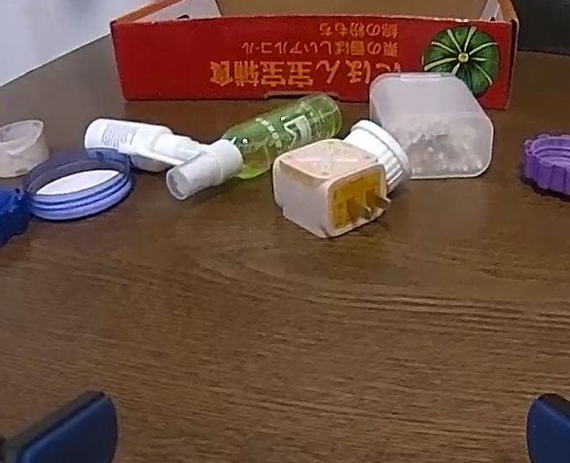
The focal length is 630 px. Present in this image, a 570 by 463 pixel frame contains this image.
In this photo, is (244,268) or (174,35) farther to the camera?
(174,35)

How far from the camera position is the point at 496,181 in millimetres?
351

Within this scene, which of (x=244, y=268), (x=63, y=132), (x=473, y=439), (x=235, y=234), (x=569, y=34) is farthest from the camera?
(x=569, y=34)

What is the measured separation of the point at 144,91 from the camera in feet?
1.728

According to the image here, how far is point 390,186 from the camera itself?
12.81 inches

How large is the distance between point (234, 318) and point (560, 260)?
0.503ft

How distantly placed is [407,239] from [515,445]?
0.134 meters

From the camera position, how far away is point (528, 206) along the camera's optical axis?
32.4 cm

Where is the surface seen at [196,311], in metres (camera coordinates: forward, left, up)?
(0.262, 0.037, -0.034)

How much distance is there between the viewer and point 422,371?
0.222 metres

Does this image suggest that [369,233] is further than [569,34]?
No

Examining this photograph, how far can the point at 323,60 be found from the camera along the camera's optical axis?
1.554 ft

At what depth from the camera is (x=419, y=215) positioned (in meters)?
0.322

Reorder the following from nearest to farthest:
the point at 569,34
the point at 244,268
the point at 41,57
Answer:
the point at 244,268
the point at 569,34
the point at 41,57

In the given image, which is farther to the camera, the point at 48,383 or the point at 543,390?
the point at 48,383

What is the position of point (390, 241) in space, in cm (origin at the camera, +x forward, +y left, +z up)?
(30.1, -5.1, -0.5)

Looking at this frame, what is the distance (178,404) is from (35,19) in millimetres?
919

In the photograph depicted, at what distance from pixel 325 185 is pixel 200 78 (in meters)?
0.258

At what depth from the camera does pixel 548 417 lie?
0.119m

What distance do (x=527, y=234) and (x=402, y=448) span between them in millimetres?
152

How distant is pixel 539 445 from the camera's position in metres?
0.123

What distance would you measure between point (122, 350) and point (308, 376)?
0.250 ft

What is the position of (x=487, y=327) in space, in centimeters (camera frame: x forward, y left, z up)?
(23.9, -8.0, -3.8)
